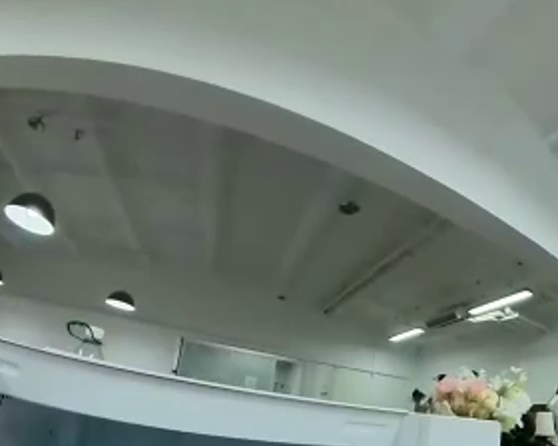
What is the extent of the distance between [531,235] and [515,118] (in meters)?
1.032

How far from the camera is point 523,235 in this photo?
1497 millimetres

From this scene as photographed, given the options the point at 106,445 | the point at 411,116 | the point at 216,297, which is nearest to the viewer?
the point at 106,445

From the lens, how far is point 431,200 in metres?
1.543

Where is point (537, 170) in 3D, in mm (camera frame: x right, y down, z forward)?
(1839, -565, 1829)

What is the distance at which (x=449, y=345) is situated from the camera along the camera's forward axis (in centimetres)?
437.2

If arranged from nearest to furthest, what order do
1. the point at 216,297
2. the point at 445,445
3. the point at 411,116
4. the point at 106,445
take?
the point at 445,445 → the point at 106,445 → the point at 411,116 → the point at 216,297

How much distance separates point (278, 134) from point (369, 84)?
599mm

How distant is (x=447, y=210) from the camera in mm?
1553

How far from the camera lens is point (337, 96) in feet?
5.046

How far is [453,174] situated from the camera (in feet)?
4.967

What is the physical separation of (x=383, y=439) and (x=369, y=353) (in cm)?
533.5

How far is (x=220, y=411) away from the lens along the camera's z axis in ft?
0.593

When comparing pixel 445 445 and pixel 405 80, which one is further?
pixel 405 80

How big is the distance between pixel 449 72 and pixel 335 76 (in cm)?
89.3

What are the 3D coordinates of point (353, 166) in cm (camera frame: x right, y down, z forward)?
(35.4, -29.1, 153.0)

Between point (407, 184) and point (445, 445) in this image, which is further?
point (407, 184)

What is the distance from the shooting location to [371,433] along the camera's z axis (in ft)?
0.616

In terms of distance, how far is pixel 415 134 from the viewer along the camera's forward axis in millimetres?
1571

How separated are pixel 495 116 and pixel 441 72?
50.2 centimetres

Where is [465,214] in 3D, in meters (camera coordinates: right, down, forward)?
(1.020, -0.114, 1.533)

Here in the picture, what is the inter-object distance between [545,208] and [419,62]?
132.2cm

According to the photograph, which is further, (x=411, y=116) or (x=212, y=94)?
(x=411, y=116)
